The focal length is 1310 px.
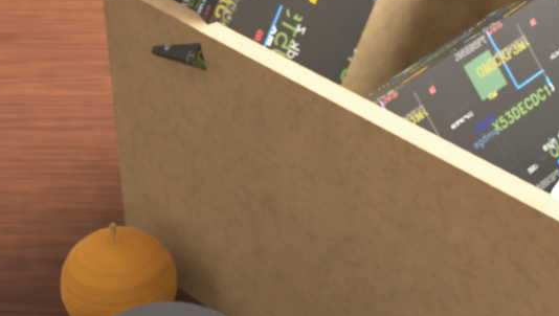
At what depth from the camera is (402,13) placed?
0.819m

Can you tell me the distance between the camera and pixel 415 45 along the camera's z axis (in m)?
0.842

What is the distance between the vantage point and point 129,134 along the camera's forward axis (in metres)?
0.696

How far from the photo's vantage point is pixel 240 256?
66.0 cm

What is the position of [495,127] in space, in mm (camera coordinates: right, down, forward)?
(109, -16, 659)

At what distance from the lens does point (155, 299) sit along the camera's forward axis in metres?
0.660

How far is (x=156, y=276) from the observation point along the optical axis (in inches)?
26.02

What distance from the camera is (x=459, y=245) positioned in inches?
20.83

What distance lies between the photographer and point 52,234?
76.3 centimetres

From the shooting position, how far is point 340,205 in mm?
579
